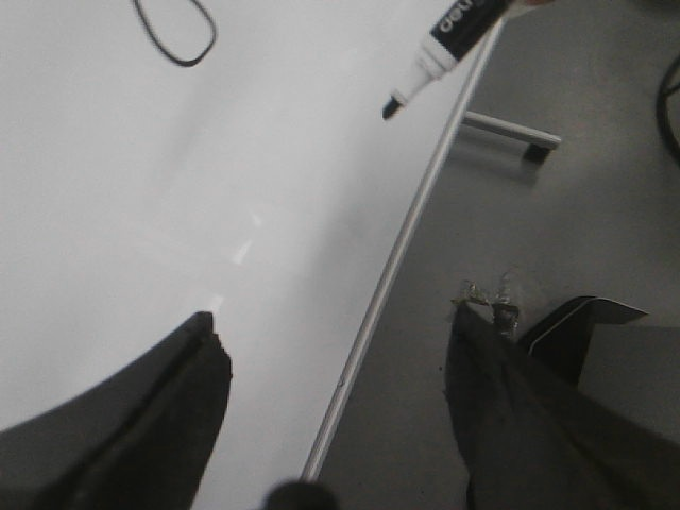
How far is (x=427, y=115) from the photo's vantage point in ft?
1.499

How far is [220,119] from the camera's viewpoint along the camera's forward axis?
310 mm

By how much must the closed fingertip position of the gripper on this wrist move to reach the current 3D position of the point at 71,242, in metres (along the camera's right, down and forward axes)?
(-0.133, -0.028, 0.146)

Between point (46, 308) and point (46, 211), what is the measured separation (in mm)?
47

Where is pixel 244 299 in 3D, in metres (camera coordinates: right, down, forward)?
(-0.061, 0.042, 0.333)

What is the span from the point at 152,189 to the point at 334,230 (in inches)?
5.54

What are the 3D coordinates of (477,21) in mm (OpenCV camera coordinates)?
(46, -71, 176)

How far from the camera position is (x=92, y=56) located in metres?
0.265

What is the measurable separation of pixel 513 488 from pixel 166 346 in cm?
6.1

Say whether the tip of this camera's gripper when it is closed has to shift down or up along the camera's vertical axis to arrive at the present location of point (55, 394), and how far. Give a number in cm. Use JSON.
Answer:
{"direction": "down", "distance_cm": 4.8}

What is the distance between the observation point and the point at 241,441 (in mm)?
346

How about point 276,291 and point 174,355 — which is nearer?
point 174,355

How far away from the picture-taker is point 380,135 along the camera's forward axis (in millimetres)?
413

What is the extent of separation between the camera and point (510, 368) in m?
0.087

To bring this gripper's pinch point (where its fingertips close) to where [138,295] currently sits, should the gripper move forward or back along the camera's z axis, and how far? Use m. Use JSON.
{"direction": "forward", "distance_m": 0.171}

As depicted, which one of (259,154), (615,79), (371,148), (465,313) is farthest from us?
(615,79)

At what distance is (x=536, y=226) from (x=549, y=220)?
1.20 inches

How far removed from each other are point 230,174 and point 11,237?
11.8 cm

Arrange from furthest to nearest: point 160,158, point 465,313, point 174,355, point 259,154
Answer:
1. point 259,154
2. point 160,158
3. point 465,313
4. point 174,355

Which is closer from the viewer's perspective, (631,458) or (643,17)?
(631,458)

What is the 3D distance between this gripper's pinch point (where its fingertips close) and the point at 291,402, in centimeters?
27.2

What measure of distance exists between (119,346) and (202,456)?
207 millimetres

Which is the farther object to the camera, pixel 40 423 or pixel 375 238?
pixel 375 238

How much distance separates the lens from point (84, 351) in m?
0.271

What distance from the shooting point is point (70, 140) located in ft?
0.854

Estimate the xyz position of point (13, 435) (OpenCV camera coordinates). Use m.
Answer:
(-0.039, 0.024, 0.064)

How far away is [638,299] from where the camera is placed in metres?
0.990
